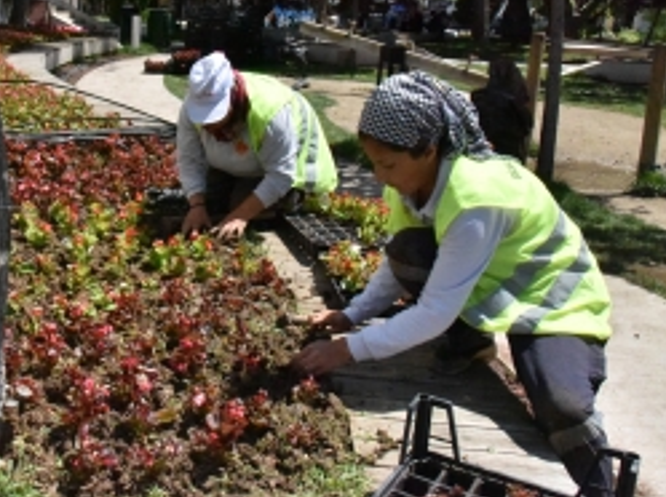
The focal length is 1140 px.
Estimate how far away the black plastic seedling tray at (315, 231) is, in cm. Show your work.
Opposite edges: (284, 220), (355, 241)
True span ≈ 39.3 cm
Apparent span = √((355 - 284)² + (241 - 220)²) = 74 px
Depth = focal length · true span / apparent span = 1140 · 39.3 / 74 = 605.4 cm
